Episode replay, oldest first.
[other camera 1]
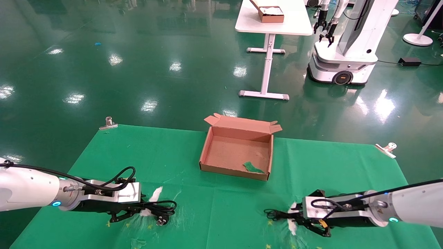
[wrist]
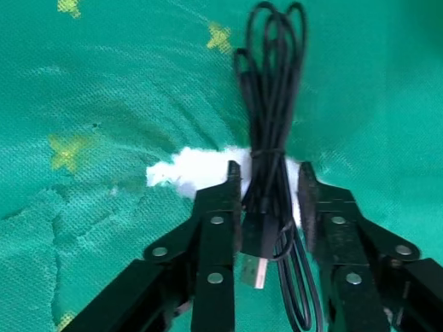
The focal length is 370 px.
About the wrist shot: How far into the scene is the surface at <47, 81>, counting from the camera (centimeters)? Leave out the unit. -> 17.1
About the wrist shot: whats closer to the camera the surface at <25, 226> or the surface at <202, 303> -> surface at <202, 303>
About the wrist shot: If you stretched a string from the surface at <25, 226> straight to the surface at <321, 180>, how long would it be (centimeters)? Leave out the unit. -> 14.2
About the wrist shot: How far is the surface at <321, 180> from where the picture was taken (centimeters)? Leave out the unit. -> 19.7
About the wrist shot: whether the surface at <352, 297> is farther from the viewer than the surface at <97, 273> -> No.
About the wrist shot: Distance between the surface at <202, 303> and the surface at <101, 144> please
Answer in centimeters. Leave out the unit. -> 11.4
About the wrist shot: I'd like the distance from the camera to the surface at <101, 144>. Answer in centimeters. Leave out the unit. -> 17.4
